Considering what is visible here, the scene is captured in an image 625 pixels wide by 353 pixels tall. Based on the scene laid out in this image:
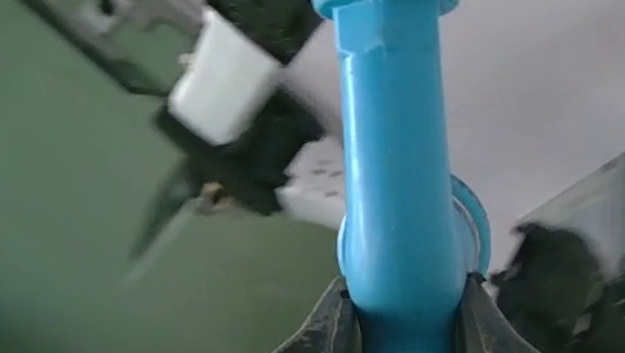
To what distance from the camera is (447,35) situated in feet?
2.424

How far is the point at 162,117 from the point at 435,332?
457 mm

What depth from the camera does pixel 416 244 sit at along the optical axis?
0.386 ft

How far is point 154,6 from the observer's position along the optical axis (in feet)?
2.743

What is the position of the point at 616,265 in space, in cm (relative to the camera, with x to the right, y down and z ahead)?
(30.1, 8.8, 61.1)

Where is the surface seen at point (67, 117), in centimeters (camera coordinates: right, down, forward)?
(-40.8, -9.7, 120.1)

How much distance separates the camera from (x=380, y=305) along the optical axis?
11.7 cm

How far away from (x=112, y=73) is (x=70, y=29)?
0.208 ft

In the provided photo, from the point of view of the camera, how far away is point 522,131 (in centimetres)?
77.8

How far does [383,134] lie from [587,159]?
28.42 inches

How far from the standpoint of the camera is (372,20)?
123 millimetres

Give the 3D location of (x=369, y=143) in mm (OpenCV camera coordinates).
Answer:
(11, -6, 122)

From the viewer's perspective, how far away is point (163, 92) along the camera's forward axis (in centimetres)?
90.9

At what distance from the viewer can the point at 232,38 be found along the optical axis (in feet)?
1.272

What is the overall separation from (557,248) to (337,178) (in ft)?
0.592

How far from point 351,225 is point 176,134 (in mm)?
440

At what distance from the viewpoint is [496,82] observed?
0.751 metres
